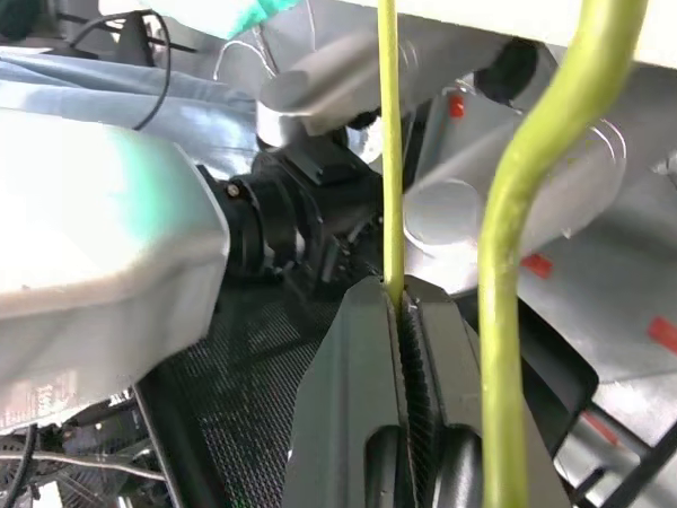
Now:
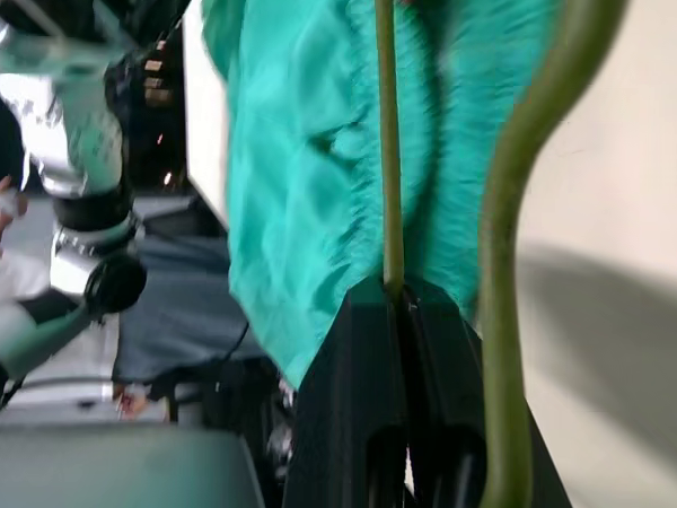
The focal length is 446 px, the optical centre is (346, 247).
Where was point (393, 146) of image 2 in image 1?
moved
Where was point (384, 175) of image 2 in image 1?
moved
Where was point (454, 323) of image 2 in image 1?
on the gripper
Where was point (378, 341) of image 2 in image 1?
on the gripper
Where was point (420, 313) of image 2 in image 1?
on the gripper
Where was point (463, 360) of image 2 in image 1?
on the gripper
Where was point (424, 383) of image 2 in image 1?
on the gripper
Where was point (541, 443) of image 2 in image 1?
on the gripper
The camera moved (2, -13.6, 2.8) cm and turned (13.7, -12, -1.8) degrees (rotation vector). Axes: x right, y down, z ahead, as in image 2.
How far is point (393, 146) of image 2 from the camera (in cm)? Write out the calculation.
Match in image 1: it moved, so can't triangulate
Depth ≈ 8.8 cm
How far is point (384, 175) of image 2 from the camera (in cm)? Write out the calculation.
Match in image 1: it moved, so can't triangulate
Depth ≈ 8.9 cm
